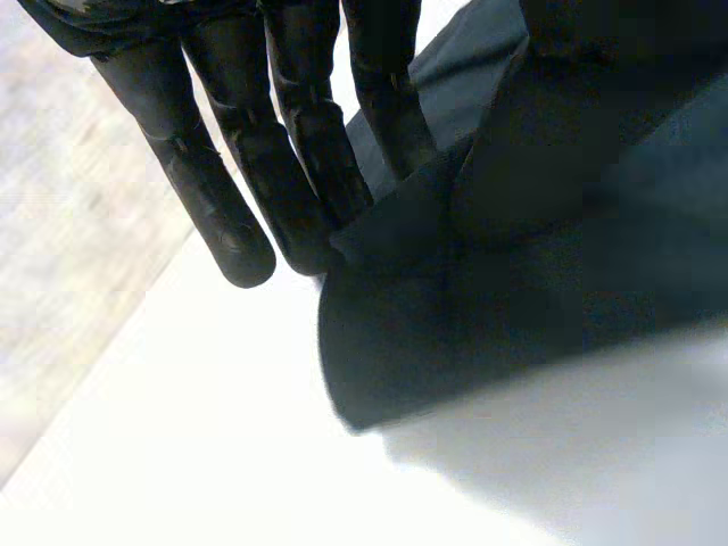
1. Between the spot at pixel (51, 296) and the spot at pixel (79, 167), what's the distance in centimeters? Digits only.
13.9
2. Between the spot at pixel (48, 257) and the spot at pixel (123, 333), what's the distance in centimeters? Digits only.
10.8
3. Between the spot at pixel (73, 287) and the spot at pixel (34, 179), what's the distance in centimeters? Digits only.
11.6
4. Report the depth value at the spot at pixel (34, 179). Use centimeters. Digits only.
44.4
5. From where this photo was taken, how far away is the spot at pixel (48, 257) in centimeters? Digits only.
46.0
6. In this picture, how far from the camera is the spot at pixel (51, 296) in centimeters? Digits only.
46.8
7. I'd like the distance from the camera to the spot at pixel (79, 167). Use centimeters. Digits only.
46.2
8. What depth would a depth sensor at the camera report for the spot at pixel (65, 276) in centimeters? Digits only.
47.1
